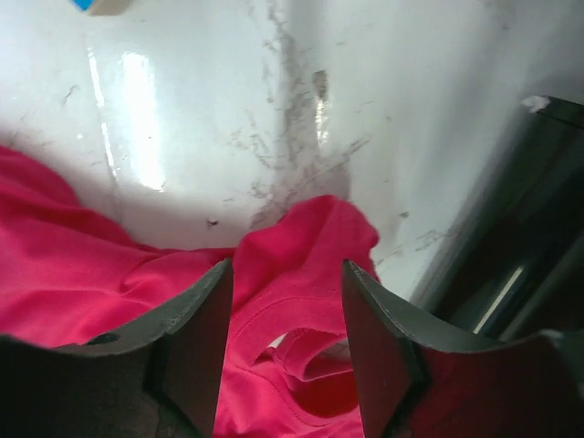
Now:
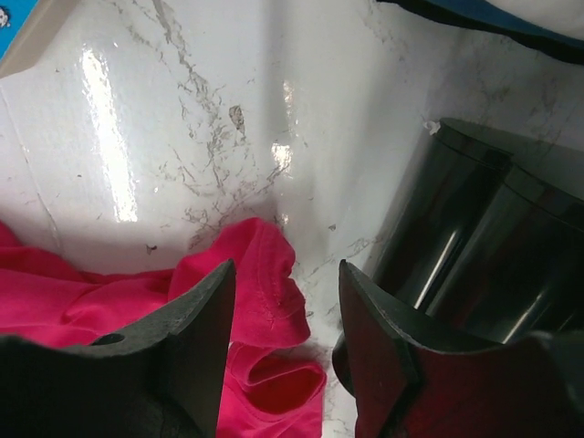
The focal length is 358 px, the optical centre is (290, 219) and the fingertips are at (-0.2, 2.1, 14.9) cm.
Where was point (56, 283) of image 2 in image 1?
[116, 248]
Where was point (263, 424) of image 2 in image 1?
[305, 428]
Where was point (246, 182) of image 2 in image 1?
[321, 157]
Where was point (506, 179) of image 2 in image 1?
out of view
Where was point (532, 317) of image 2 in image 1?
out of view
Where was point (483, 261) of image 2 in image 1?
out of view
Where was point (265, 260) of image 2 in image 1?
[350, 234]
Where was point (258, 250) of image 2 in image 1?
[339, 225]
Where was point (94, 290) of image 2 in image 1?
[152, 260]
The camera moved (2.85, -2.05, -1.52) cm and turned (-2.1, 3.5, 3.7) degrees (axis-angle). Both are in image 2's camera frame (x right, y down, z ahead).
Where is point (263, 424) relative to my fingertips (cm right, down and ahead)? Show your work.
Same point in image 1: (305, 428)
Lens distortion: small
With the camera's turn undone = (305, 428) rotated by (2.1, -3.5, -3.7) degrees = (296, 410)
Shift in x = 296 - 263 = 33 px
Pixels from centre = 296 - 290 = 6 px
Depth = (focal length · move right - pixels from centre · move ahead) / shift = (358 · 2.85 - 6 · (-1.52)) / 33 = (1020.3 - (-9.12)) / 33 = 1029.42 / 33 = 31.2 cm
Right of the camera = (x - centre x) · depth / focal length = (263 - 290) · 31.2 / 358 = -2.4 cm
Down from the camera = (y - centre y) · depth / focal length = (424 - 219) · 31.2 / 358 = 17.9 cm
Offset = (right, down, depth) - fingertips = (-2.4, 17.9, 31.2) - (-0.2, 2.1, 14.9) = (-2.2, 15.8, 16.3) cm
If I closed now, would that point be between the fingertips? no
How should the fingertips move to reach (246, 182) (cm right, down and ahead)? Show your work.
Same point in image 1: (321, 157)
Lens distortion: small
With the camera's turn undone = (321, 157) rotated by (2.1, -3.5, -3.7) degrees = (295, 142)
Shift in x = 295 - 246 = 49 px
Pixels from centre = 295 - 290 = 5 px
Depth = (focal length · move right - pixels from centre · move ahead) / shift = (358 · 2.85 - 5 · (-1.52)) / 49 = (1020.3 - (-7.6)) / 49 = 1027.9 / 49 = 21.0 cm
Right of the camera = (x - centre x) · depth / focal length = (246 - 290) · 21.0 / 358 = -2.6 cm
Down from the camera = (y - centre y) · depth / focal length = (182 - 219) · 21.0 / 358 = -2.2 cm
Offset = (right, down, depth) - fingertips = (-2.6, -2.2, 21.0) - (-0.2, 2.1, 14.9) = (-2.4, -4.3, 6.1) cm
If I closed now, would that point be between the fingertips? no
